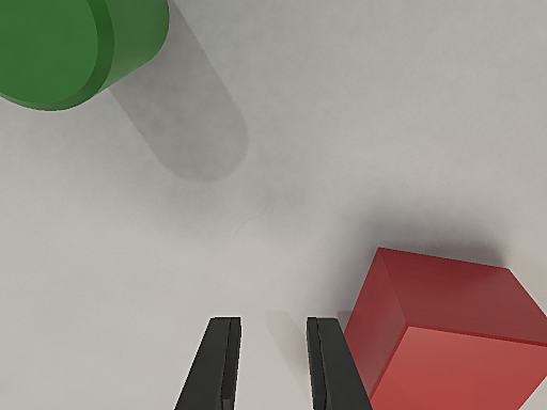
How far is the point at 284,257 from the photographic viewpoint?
0.107m

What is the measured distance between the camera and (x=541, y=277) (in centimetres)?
11.0

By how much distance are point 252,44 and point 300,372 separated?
102mm

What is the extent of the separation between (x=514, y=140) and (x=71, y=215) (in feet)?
0.357

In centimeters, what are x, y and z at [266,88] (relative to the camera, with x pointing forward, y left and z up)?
(8.4, 0.1, 2.5)

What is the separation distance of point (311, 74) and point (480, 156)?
44mm

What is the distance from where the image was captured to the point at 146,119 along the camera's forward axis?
0.289ft

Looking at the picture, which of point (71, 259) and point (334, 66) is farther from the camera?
point (71, 259)

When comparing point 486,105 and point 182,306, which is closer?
point 486,105

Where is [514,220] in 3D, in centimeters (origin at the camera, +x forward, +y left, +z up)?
(10.0, -6.1, -0.4)

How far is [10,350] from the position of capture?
12.7 centimetres

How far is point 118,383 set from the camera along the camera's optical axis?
0.442ft

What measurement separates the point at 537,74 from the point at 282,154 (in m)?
0.056

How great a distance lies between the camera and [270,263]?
0.108 m

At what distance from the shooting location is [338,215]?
10.0cm

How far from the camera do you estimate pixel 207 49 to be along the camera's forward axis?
8.1 centimetres

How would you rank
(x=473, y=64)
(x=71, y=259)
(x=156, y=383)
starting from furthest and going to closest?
(x=156, y=383) → (x=71, y=259) → (x=473, y=64)

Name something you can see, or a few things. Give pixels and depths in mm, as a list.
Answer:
- block (446, 335): 83 mm
- cylinder (74, 47): 50 mm
